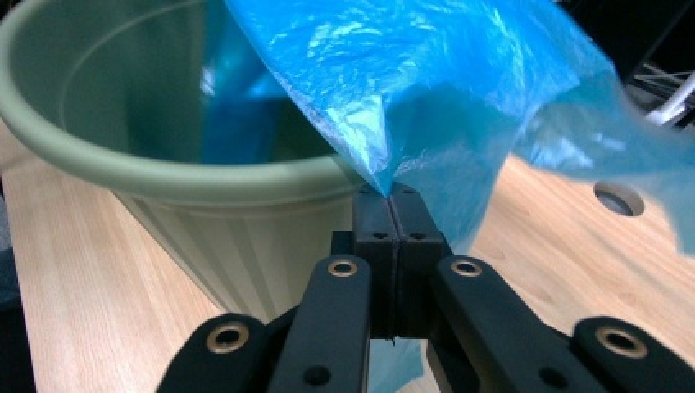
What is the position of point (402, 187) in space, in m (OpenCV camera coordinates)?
(0.017, -0.003, 0.110)

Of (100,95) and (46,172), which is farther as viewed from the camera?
(46,172)

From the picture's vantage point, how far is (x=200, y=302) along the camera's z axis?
11.04 inches

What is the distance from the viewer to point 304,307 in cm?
6.2

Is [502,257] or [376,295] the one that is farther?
[502,257]

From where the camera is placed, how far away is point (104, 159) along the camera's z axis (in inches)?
4.17

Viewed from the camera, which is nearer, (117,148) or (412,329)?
(412,329)

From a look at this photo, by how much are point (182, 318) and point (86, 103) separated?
0.167 metres

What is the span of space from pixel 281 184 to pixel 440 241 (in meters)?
0.053

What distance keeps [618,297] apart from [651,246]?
0.079 m

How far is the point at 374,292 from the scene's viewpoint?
8.0 cm

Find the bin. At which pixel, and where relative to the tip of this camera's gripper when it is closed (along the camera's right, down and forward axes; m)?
(164, 176), offset (-0.062, -0.014, -0.008)

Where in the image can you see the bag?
(426, 74)

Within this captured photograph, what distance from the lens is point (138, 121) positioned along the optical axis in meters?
0.228

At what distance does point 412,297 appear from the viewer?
0.080 meters

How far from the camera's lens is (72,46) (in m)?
0.182

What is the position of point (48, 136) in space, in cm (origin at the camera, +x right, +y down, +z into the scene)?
(-9.3, -1.9, 11.0)

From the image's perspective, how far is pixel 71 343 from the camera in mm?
256

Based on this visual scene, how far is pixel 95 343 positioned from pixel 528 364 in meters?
0.306
